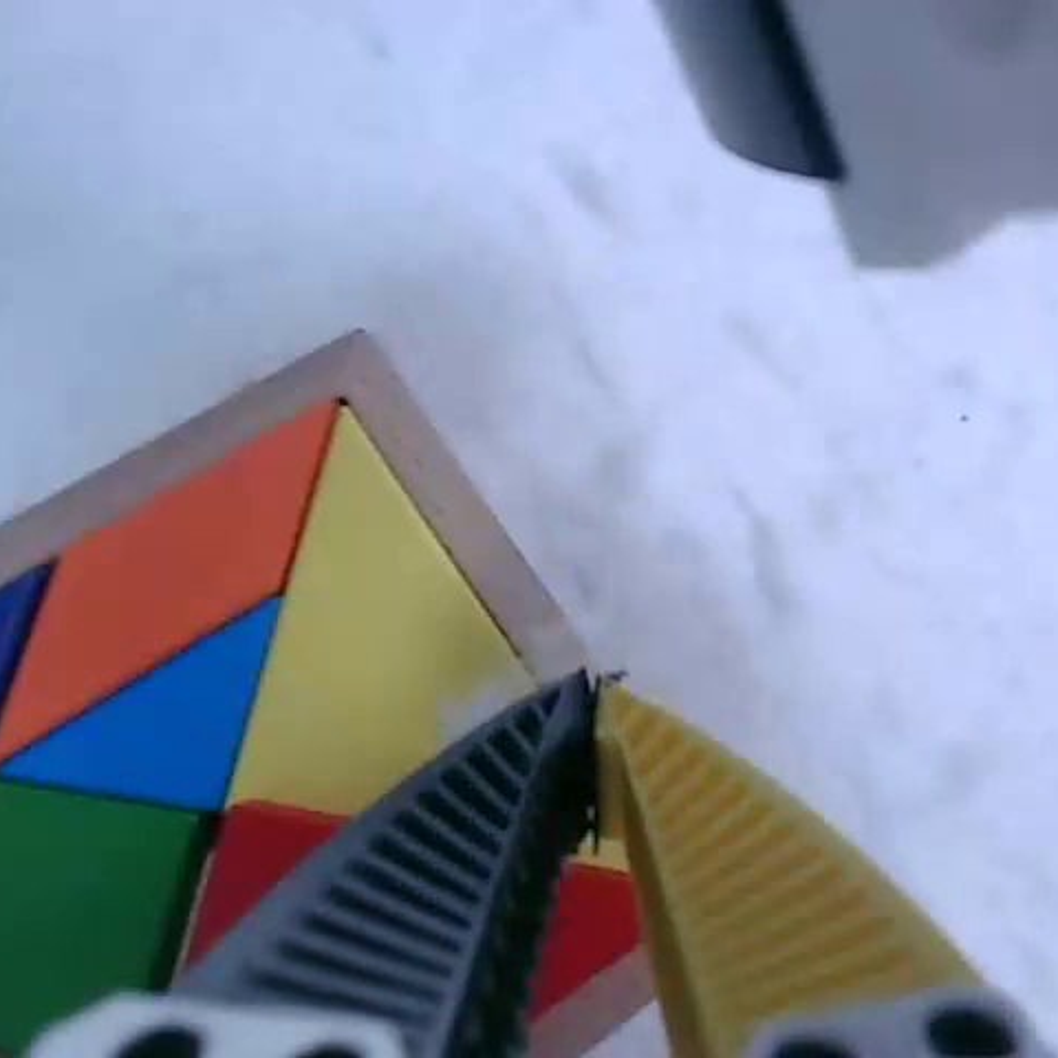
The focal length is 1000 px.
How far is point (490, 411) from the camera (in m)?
0.168
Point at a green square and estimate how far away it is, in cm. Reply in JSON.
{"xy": [67, 887], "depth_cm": 14.2}
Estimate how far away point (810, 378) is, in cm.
17.5
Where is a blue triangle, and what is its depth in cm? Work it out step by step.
Location: (159, 743)
Opposite edges: (135, 682), (213, 808)
Size in pixels = √((213 − 135)² + (808 − 682)²) = 148 px
Real size ≈ 2.3 cm
Depth = focal length × real size ÷ size in pixels = 1000 × 2.3 ÷ 148 = 15.5 cm
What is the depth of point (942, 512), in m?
0.173
